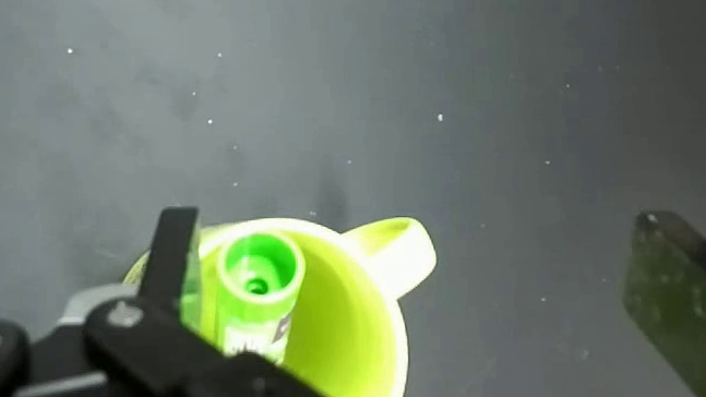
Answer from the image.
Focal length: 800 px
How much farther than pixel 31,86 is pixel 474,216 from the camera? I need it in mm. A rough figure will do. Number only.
78
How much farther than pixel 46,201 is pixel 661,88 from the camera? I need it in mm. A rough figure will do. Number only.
124
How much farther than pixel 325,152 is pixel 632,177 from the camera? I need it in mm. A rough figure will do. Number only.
65
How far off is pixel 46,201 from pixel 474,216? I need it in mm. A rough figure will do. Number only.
196
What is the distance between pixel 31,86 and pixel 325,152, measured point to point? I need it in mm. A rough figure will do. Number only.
130
